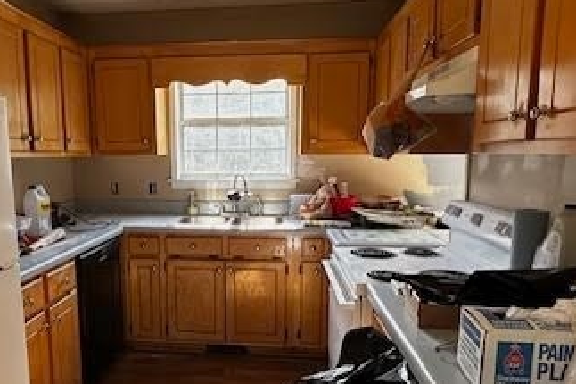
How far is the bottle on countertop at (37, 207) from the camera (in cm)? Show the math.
Opposite edges: (34, 184), (39, 237)
Physical size ≈ 31.0 cm
Size in pixels = √((39 − 34)² + (237 − 184)²) = 53 px
Focal length ≈ 480 px
Depth = focal length × physical size / size in pixels = 480 × 31.0 / 53 = 280.8 cm
